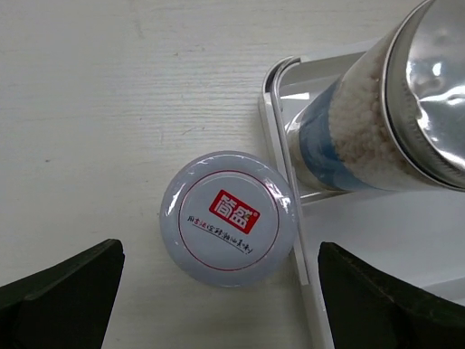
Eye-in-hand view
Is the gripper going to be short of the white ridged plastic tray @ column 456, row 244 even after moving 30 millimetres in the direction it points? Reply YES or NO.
YES.

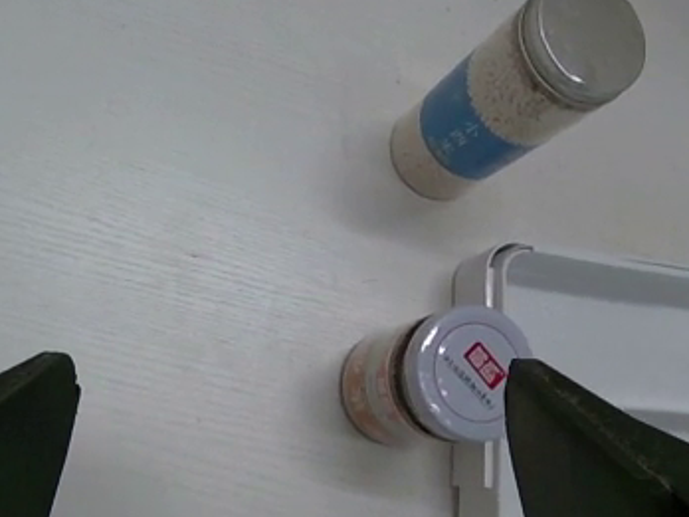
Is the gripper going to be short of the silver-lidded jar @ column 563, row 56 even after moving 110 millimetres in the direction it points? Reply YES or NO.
YES.

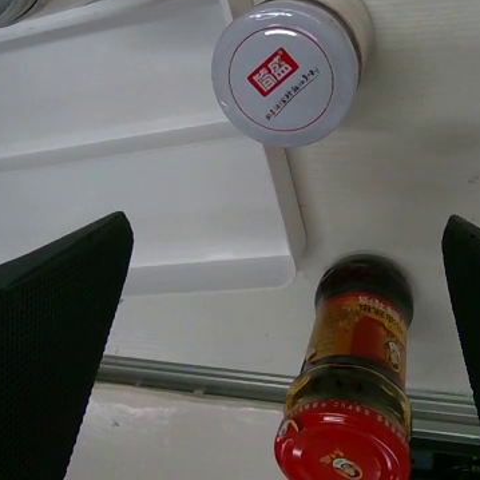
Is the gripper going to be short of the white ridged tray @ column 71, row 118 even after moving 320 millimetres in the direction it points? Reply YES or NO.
NO.

